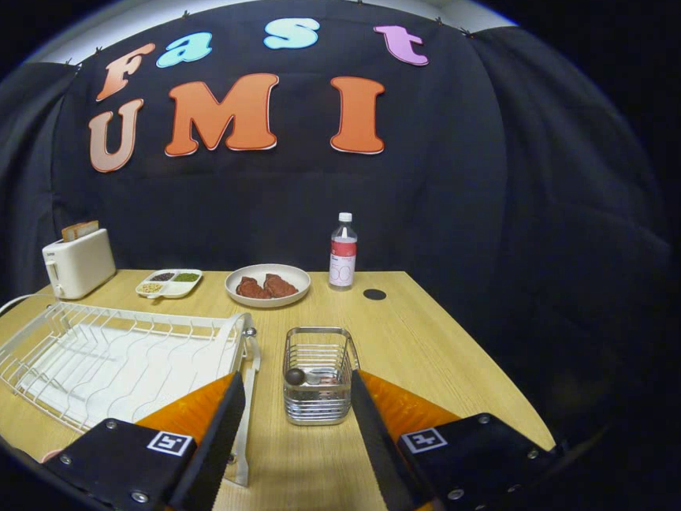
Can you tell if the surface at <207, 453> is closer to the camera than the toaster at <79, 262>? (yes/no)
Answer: Yes
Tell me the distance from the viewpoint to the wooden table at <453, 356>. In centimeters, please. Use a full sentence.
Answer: Measured from the camera, the wooden table at <453, 356> is 33.0 centimeters away.
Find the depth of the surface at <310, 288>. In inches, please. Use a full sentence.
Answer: From the viewpoint of this photo, the surface at <310, 288> is 22.0 inches away.
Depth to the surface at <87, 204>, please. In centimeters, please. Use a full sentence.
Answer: The distance between the lens and the surface at <87, 204> is 55.7 centimeters.
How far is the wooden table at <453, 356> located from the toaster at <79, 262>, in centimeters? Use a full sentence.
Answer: The distance from the wooden table at <453, 356> to the toaster at <79, 262> is 76.0 centimeters.
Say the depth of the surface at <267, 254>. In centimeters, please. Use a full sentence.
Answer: The distance from the camera to the surface at <267, 254> is 70.5 centimeters.
